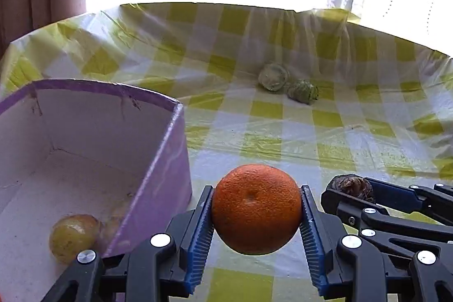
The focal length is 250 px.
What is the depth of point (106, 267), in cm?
6.4
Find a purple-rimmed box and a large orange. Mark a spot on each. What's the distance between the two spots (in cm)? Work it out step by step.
Purple-rimmed box: pixel (63, 146), depth ≈ 29.0 cm
Large orange: pixel (257, 202), depth ≈ 9.8 cm
Difference across the image ≈ 28.4 cm
Depth difference = 29.0 - 9.8 = 19.2 cm
Straight-line distance = √(difference across the image² + depth difference²) = √(28.4² + 19.2²) = 34.3 cm
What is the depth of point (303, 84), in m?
0.494
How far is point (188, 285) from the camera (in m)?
0.061
